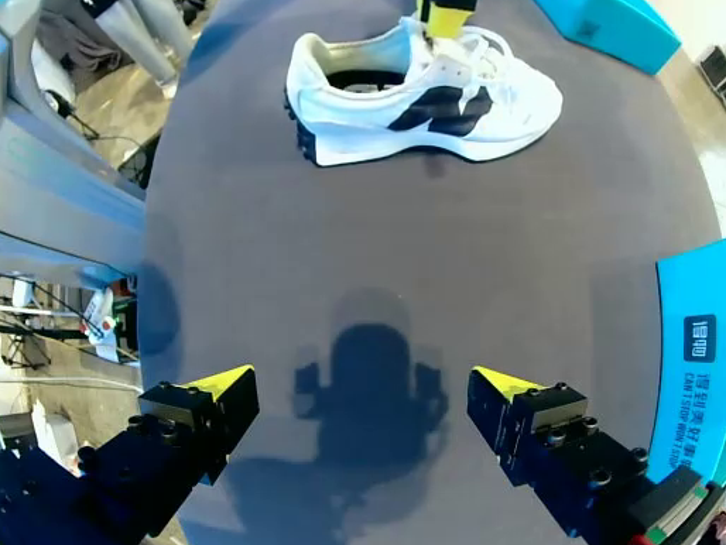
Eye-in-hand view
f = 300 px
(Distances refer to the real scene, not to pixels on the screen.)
Prompt: How much is the distance from pixel [332, 249] to pixel [591, 325]? No need to be exact. Tell me briefly.
Response: roughly 11 inches

Prompt: What is the depth value of pixel [332, 249]? No need to be exact. Tell me briefly.
Response: Its depth is about 11 inches.

Prompt: What distance separates pixel [133, 256] from the camera? No need to be exact. Tell me briefly.
Response: About 23 inches.

Prompt: Let me know the depth of pixel [591, 325]. No need to be exact. Tell me briefly.
Response: 10 inches, roughly.

Prompt: Tell me the distance from the viewpoint to pixel [496, 312]. No need to be exact. Tell me briefly.
Response: It's about 10 inches away.

Prompt: what depth is pixel [456, 187] at
No need to be exact. Tell me briefly.
Response: Pixel [456, 187] sits about 11 inches away.

Prompt: For the log: distance between pixel [451, 407] and pixel [133, 256]? No need to be exact. Tell me briefly.
Response: roughly 30 inches

Prompt: How far from the camera would you say pixel [451, 407] is? No need to be exact. Tell me briefly.
Response: About 10 inches.

